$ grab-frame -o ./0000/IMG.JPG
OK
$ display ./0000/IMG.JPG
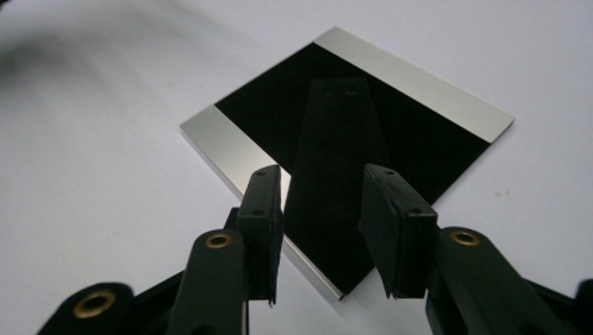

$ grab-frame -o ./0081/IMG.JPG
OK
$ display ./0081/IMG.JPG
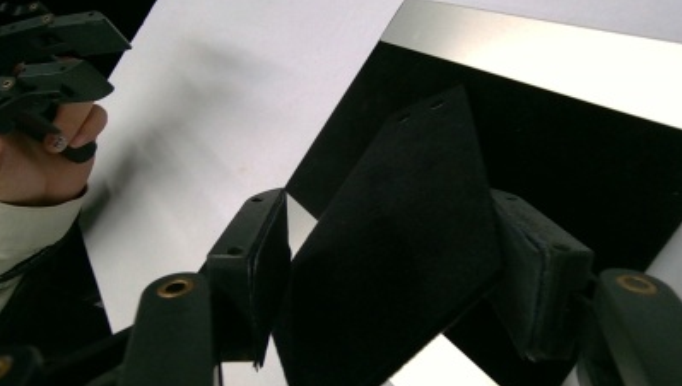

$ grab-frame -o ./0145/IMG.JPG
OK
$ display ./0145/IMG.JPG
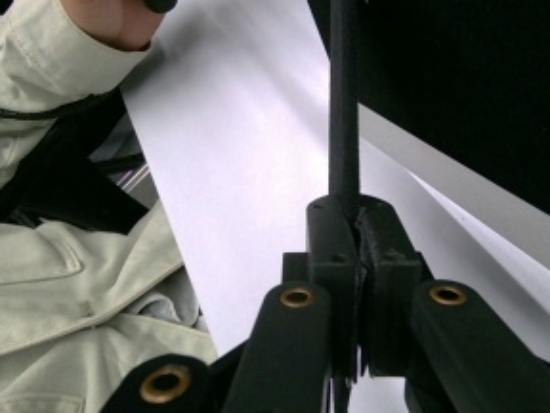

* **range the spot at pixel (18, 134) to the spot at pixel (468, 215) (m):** 0.404
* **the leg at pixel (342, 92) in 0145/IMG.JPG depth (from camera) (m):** 0.100
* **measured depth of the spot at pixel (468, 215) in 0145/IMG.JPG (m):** 0.188
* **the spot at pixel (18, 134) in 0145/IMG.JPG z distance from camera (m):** 0.408
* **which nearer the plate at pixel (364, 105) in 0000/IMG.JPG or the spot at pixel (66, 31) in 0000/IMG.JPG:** plate at pixel (364, 105) in 0000/IMG.JPG
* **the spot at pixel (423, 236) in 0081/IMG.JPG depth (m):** 0.082
